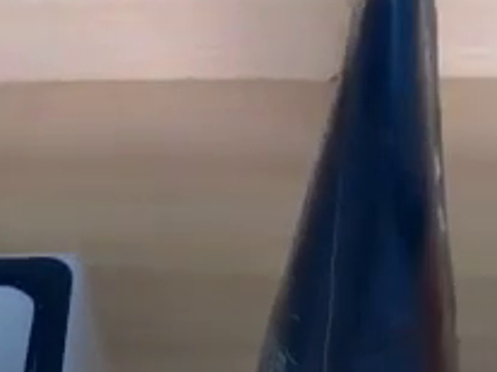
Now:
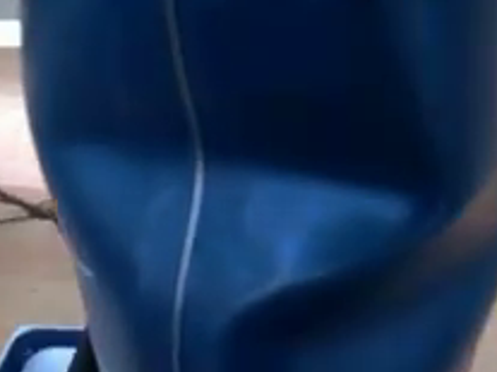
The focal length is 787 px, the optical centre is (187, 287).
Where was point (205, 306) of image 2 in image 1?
moved
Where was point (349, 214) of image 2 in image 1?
moved
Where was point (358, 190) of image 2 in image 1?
moved
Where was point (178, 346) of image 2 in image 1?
on the gripper
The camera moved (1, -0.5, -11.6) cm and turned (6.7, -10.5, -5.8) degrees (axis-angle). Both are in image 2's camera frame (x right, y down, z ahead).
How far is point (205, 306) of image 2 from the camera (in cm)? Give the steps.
Match in image 1: it moved, so can't triangulate
Depth: about 5.0 cm
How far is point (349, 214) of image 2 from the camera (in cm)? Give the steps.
Match in image 1: it moved, so can't triangulate
Depth: about 4.8 cm
